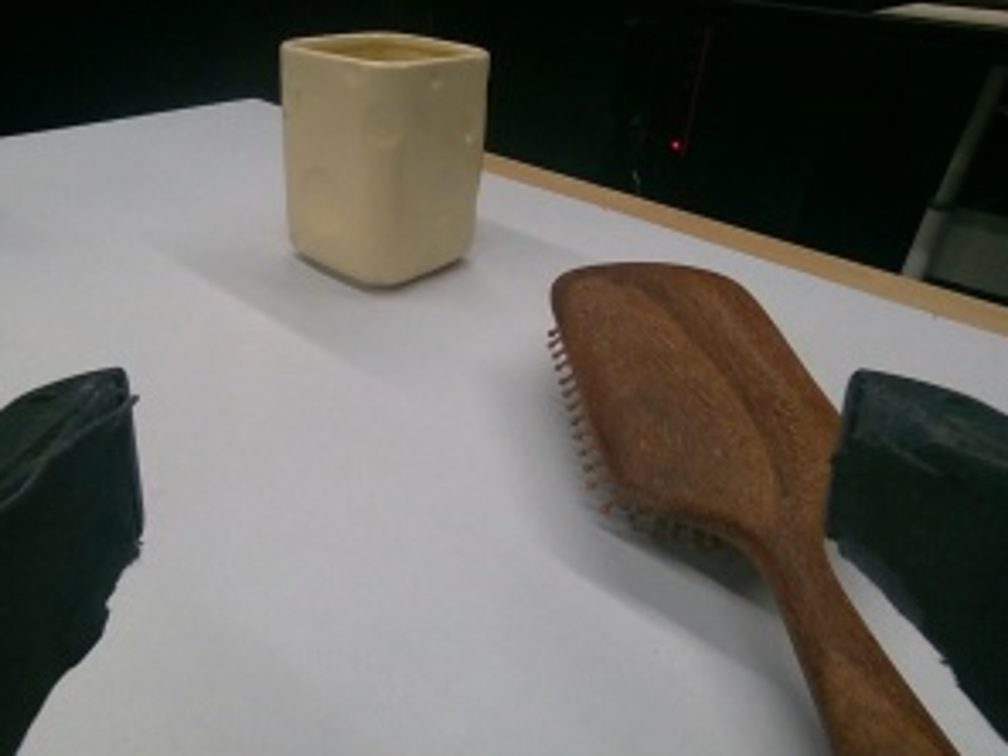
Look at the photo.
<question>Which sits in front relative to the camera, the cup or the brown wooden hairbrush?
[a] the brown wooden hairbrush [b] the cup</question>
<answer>a</answer>
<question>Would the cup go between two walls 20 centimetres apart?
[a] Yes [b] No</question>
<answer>a</answer>
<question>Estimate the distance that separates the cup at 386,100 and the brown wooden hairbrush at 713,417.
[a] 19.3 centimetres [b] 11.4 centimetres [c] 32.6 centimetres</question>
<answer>a</answer>
